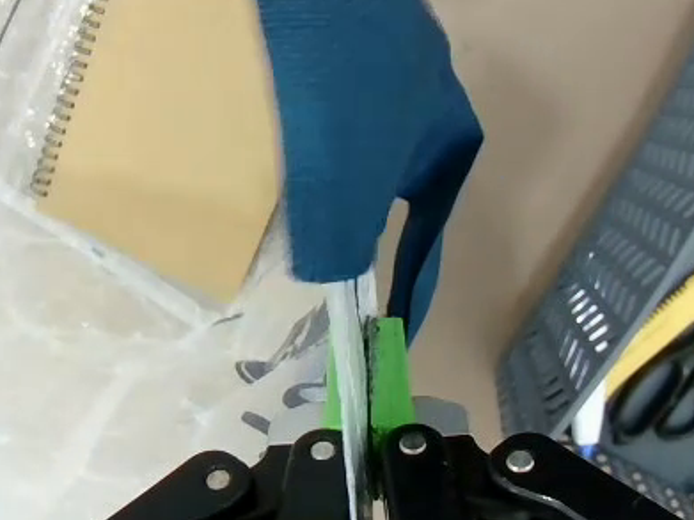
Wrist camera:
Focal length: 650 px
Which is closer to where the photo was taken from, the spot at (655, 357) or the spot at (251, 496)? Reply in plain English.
Closer: the spot at (251, 496)

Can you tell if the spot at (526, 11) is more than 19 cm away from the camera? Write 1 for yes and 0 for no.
1

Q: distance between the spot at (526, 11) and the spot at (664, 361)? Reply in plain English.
Around 20.2 cm, point to point.

